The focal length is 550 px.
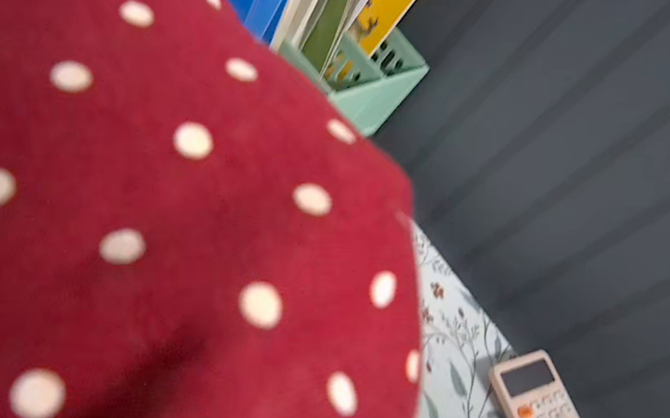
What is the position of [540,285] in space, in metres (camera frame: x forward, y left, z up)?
(0.572, -0.190, -0.071)

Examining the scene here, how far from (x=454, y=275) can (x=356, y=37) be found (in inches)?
9.91

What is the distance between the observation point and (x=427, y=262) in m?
0.547

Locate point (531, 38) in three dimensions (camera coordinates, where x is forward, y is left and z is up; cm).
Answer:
(52.2, -16.0, 13.4)

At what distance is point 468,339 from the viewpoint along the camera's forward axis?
51.9 centimetres

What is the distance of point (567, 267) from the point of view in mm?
555

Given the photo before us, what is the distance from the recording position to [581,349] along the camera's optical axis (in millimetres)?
566

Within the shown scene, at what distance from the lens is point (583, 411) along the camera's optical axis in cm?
58.0

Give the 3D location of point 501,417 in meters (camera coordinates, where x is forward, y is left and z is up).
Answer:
(0.484, -0.134, -0.165)

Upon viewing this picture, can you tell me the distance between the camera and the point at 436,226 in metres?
0.613

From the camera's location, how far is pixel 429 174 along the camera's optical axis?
60.4cm

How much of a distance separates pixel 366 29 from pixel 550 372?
336mm

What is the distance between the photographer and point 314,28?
449 mm

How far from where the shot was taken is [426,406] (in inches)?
17.46

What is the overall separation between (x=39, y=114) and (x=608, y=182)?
0.530 m

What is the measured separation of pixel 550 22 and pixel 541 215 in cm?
15.8
